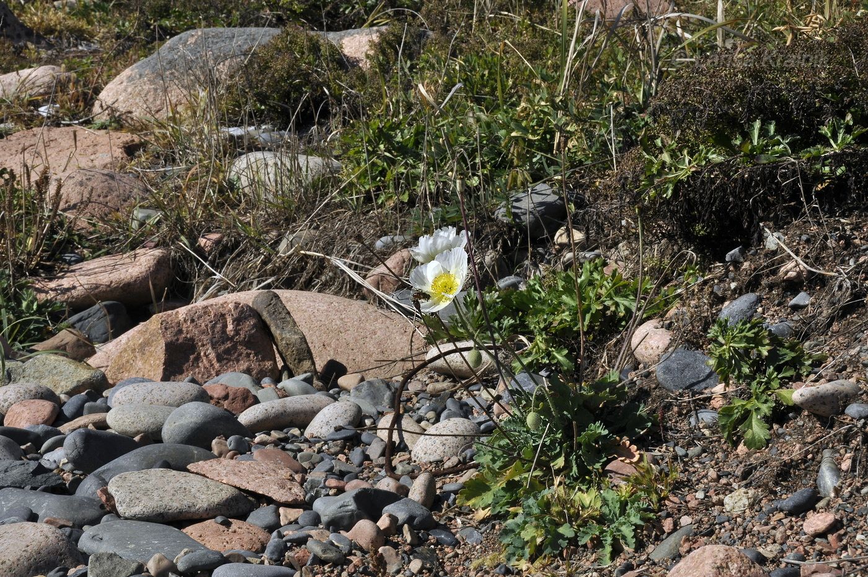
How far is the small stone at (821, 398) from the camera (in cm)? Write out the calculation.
Edge pixels: (793, 403), (859, 389)
True size ≈ 19.6 cm
Size in pixels = √((859 − 793)² + (403 − 389)²) = 67 px
Focal length ≈ 770 px
Depth = focal length × true size ÷ size in pixels = 770 × 19.6 ÷ 67 = 225.3 cm
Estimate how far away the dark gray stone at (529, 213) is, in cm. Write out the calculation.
Edge pixels: (513, 194), (555, 231)
True size ≈ 30.2 cm
Size in pixels = √((555 − 513)² + (231 − 194)²) = 56 px
Depth = focal length × true size ÷ size in pixels = 770 × 30.2 ÷ 56 = 415.2 cm
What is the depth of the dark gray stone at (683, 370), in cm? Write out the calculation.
Edge pixels: (656, 375), (717, 375)
True size ≈ 22.2 cm
Size in pixels = 717 − 656 = 61 px
Depth = focal length × true size ÷ size in pixels = 770 × 22.2 ÷ 61 = 280.2 cm
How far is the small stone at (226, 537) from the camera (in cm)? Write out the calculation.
Edge pixels: (184, 533), (269, 533)
True size ≈ 26.7 cm
Size in pixels = 269 − 184 = 85 px
Depth = focal length × true size ÷ size in pixels = 770 × 26.7 ÷ 85 = 241.9 cm
